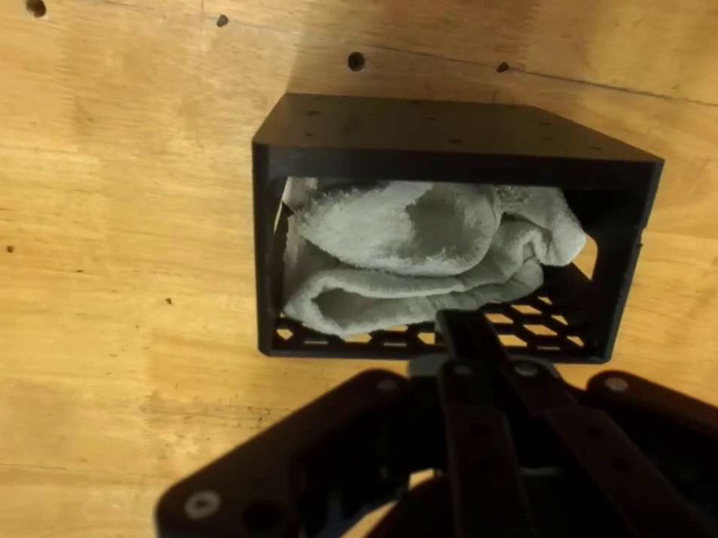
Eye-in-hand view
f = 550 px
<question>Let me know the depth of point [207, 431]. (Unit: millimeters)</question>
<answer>382</answer>
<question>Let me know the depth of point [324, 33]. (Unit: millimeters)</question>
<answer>282</answer>
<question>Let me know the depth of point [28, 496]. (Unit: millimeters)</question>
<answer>399</answer>
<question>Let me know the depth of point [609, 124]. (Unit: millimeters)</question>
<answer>306</answer>
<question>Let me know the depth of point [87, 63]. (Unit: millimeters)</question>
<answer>284</answer>
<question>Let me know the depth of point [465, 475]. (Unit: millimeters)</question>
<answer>85</answer>
